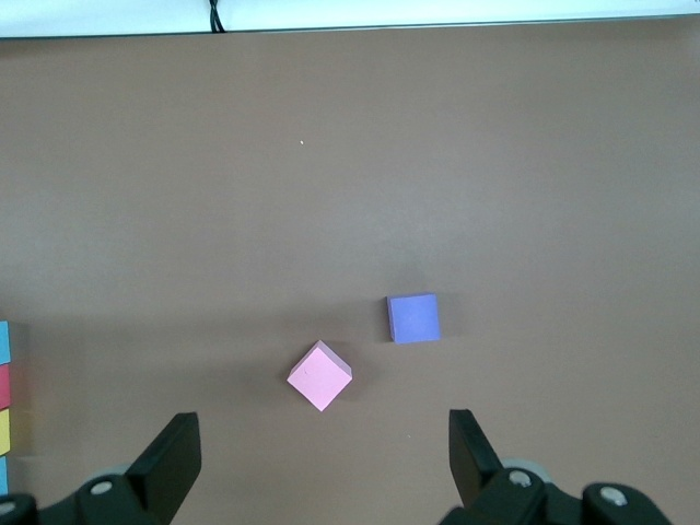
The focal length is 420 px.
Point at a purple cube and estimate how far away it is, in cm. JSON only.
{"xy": [413, 322], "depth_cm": 54.9}
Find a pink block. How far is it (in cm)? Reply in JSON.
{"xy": [322, 374], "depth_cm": 55.0}
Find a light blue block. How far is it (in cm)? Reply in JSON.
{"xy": [3, 323], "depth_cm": 59.5}
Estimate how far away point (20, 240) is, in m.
0.600
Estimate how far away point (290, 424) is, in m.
0.608
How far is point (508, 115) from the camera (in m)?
0.613
